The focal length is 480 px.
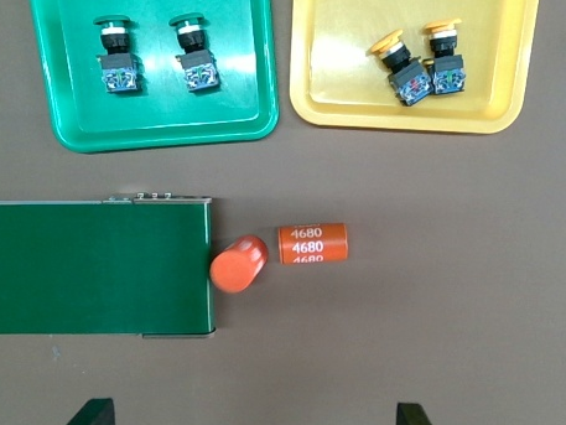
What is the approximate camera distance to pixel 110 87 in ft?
1.748

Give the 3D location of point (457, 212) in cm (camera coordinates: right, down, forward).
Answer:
(21.7, 0.0, 59.1)

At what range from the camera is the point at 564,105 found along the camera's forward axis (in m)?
0.569

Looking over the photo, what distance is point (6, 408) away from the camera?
63.1 centimetres

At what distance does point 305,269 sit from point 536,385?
36.3cm

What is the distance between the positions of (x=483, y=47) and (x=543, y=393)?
46.5 centimetres

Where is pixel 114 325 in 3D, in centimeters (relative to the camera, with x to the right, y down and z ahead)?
(-18.9, 12.7, 53.5)

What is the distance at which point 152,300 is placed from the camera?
1.750ft

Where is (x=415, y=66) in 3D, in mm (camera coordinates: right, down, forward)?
(145, -160, 531)

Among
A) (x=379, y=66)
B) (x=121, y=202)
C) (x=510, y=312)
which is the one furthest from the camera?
(x=510, y=312)

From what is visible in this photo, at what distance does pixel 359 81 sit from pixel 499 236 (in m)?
0.261

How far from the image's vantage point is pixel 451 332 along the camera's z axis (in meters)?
0.621

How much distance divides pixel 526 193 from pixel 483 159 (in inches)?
2.85

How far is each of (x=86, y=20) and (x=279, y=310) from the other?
407mm

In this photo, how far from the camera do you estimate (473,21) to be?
55.2cm

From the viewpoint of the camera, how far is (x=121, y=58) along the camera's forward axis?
526mm

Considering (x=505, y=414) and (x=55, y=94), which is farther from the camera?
(x=505, y=414)

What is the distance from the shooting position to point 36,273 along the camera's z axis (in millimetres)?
524

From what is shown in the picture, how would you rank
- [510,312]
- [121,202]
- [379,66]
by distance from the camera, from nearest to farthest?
[121,202]
[379,66]
[510,312]

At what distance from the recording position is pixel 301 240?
562mm

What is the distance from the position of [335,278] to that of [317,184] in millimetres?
122

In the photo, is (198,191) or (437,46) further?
(198,191)

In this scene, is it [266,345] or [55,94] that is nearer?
[55,94]
